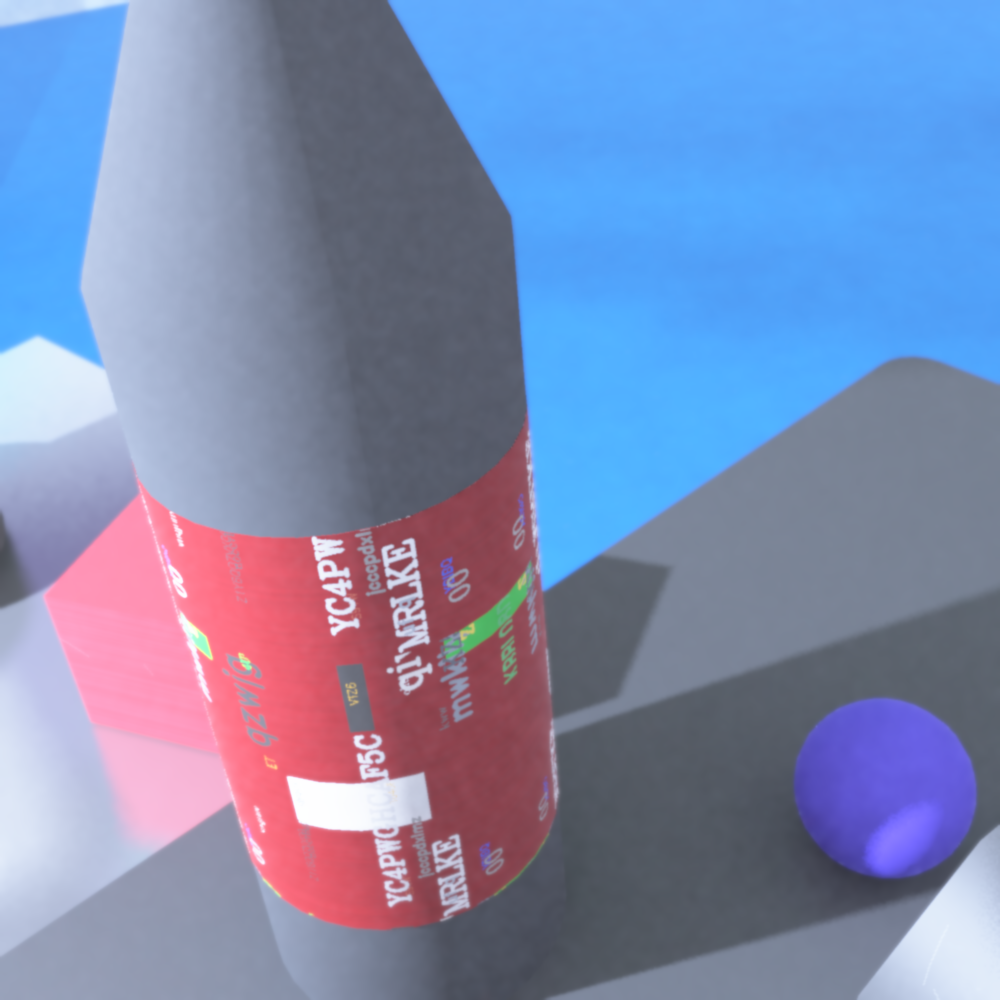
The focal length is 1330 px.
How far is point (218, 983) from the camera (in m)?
0.330
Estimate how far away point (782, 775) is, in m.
0.368
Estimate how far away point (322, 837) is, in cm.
27.5
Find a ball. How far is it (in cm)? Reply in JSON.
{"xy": [885, 788], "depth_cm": 31.3}
